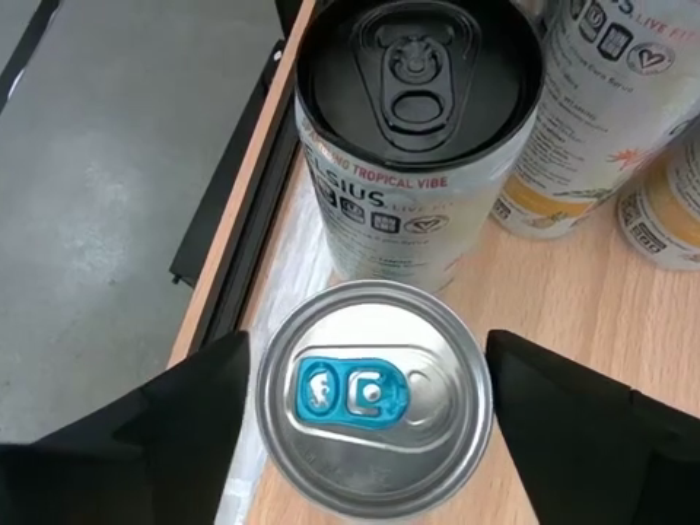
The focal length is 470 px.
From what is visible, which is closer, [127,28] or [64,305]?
[64,305]

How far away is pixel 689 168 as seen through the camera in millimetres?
198

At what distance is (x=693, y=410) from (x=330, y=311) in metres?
0.204

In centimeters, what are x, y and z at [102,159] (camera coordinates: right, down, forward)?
(-71.0, -29.5, 130.6)

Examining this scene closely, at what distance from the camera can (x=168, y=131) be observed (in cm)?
132.9

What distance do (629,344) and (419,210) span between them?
0.178 m

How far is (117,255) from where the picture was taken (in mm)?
1214

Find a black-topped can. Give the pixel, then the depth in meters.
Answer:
(416,124), 0.101 meters

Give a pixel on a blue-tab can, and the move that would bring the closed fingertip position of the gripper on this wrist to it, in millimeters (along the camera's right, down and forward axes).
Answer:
[369,400], offset (1, 10, -7)

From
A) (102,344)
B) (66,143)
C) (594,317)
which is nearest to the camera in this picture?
(594,317)

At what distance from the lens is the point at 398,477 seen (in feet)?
0.325

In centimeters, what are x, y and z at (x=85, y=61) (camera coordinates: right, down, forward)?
(-82.9, -62.8, 141.9)

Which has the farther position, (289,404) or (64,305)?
(64,305)

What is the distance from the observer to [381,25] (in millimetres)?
110

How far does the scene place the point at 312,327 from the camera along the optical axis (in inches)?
4.30

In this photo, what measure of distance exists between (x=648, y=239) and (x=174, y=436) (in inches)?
9.42

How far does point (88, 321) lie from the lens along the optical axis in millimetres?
1156

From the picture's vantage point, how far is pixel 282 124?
1.034 ft

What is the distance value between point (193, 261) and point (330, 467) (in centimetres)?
56.4
